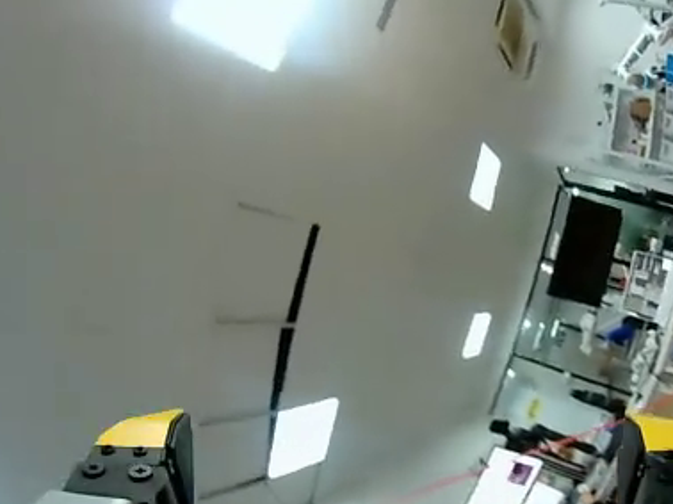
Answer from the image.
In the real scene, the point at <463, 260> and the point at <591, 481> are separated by 2.61 m, point to point.
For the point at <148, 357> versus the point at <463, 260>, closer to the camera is the point at <148, 357>.
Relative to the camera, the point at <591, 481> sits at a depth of 1.37 m.
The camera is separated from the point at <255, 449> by 2.20 m.
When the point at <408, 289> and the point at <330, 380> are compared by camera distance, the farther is the point at <408, 289>.
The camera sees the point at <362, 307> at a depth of 2.69 m.
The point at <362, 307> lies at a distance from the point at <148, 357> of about 1.56 m.
